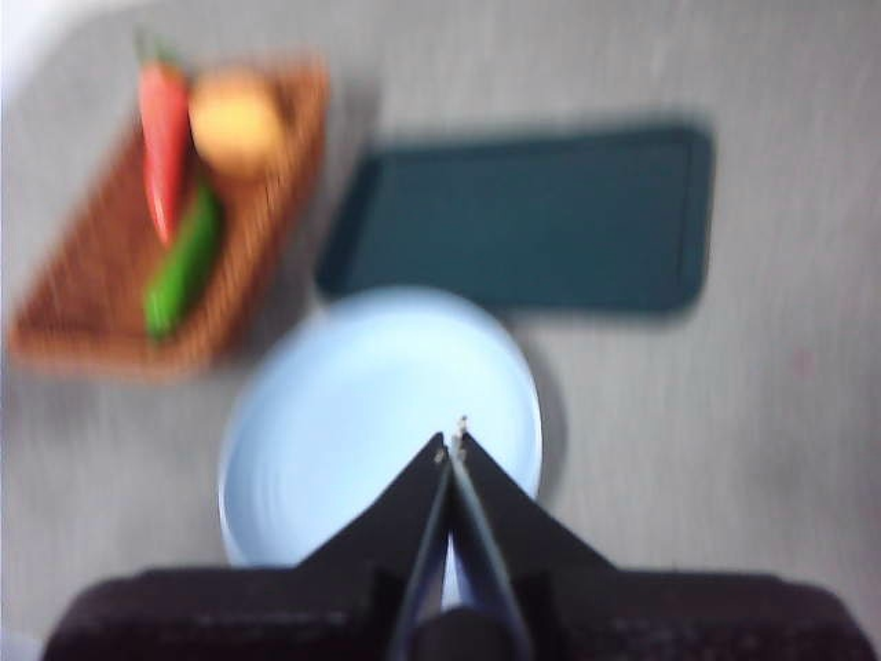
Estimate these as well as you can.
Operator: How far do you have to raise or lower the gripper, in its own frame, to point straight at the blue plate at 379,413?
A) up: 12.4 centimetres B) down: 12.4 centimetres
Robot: B)
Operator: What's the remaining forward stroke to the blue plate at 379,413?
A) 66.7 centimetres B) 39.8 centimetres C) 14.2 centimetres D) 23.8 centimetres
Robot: D)
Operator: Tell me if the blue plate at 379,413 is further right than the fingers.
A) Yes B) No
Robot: B)
